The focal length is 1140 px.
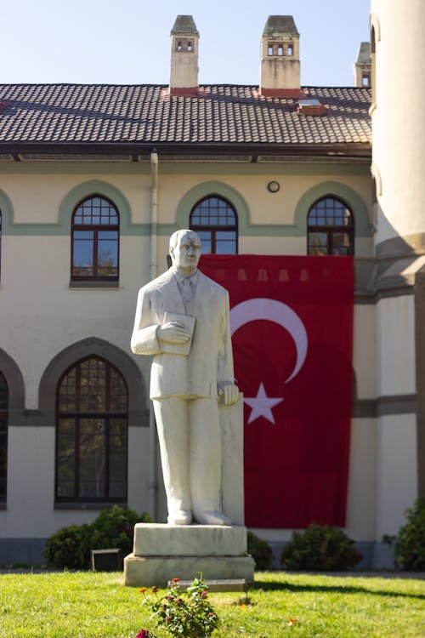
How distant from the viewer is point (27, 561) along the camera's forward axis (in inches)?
958

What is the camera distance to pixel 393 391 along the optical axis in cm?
2325

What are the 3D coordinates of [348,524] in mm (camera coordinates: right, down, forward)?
(2883, 4338, 24156)

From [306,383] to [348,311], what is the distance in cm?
182

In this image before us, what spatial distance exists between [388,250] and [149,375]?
5.81 meters

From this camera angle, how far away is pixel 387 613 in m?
12.1

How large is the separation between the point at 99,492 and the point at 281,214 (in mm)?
7381

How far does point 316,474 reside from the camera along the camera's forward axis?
78.1ft

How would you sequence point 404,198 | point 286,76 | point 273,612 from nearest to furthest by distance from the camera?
1. point 273,612
2. point 404,198
3. point 286,76

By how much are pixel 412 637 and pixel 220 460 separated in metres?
3.04

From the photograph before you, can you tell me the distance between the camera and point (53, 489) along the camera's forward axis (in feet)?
81.4

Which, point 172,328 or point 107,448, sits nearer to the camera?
point 172,328

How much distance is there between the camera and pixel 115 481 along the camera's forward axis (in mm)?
25062

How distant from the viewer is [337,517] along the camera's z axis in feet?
78.5

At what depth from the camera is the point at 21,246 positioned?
84.3 ft

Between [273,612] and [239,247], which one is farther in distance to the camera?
[239,247]

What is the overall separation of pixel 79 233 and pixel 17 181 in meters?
1.87

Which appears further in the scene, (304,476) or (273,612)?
(304,476)

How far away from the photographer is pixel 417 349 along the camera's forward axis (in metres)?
22.8

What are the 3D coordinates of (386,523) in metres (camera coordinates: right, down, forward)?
(3.51, 4.13, 23.09)

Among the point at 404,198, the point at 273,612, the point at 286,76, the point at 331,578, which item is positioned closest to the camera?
the point at 273,612

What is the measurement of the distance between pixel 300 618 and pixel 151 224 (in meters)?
15.3

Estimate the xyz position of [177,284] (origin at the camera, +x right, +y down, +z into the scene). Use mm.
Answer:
(-404, -395, 13102)
